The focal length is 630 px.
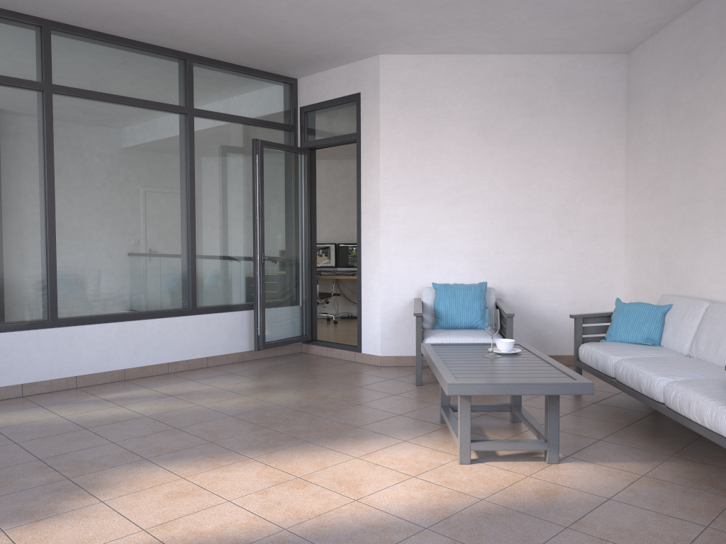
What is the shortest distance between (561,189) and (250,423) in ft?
11.8

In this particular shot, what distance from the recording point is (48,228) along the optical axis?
4.91 m

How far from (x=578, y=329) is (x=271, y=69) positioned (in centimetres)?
383

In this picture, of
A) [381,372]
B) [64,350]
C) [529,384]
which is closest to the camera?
[529,384]

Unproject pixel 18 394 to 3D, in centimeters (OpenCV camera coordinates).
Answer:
(-261, 92, 475)

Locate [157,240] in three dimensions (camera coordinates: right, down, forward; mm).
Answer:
(-1829, -280, 5584)

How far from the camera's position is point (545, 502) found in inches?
109

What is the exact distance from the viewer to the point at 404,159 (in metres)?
5.84

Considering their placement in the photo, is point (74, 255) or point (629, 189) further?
point (629, 189)

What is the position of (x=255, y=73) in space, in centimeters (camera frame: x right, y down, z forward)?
(-107, -198, 625)

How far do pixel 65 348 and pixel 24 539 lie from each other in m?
2.79

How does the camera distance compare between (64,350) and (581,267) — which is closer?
(64,350)

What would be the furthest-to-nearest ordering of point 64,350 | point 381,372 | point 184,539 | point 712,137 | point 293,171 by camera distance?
1. point 293,171
2. point 381,372
3. point 64,350
4. point 712,137
5. point 184,539

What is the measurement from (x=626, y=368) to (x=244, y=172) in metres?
3.96

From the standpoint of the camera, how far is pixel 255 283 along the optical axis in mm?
6006

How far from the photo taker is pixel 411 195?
5.85 meters

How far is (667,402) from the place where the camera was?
340 centimetres

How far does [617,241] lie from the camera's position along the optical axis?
5.87 m

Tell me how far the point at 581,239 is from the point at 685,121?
1.44m

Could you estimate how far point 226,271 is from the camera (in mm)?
6104

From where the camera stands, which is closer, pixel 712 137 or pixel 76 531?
pixel 76 531

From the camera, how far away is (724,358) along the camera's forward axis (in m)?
3.73

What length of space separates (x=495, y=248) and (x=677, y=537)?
3.66 metres
